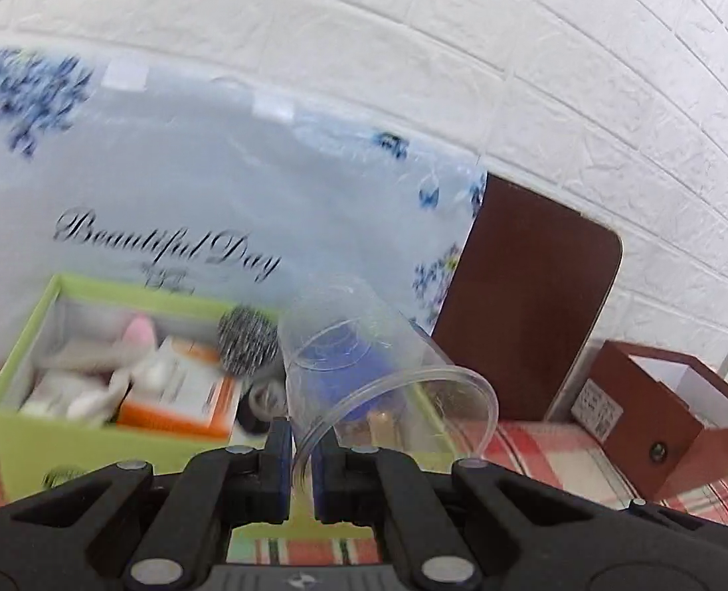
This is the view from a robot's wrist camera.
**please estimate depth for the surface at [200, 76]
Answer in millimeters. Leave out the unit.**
312

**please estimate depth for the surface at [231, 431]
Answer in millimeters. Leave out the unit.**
263

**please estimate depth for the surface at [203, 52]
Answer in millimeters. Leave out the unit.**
311

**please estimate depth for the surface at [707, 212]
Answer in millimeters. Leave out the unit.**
553

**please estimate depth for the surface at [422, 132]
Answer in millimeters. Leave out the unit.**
390

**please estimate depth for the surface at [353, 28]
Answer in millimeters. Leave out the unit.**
336

